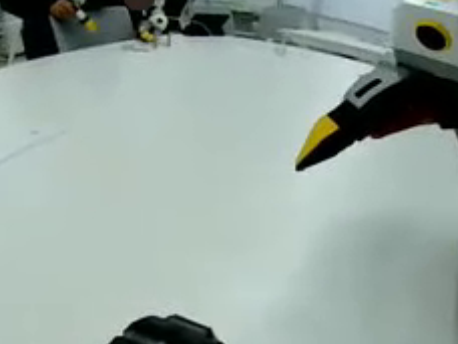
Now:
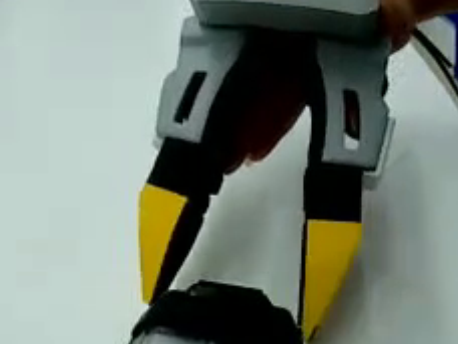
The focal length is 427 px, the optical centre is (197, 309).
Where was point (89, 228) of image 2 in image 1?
[142, 279]
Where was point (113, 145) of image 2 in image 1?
[181, 222]
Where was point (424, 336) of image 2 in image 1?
out of view
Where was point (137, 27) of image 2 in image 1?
[235, 123]
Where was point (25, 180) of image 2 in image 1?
[106, 230]
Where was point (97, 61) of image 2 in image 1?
[191, 147]
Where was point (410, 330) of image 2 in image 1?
out of view
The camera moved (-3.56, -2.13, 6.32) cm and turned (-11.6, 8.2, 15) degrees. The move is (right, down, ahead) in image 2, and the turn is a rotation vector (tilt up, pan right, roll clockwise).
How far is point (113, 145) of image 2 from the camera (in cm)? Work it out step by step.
In image 1: (181, 222)
Lens distortion: too large to triangulate
Depth ≈ 28.4 cm
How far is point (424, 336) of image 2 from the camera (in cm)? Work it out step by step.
In image 1: out of view, so can't triangulate
Depth ≈ 19.2 cm
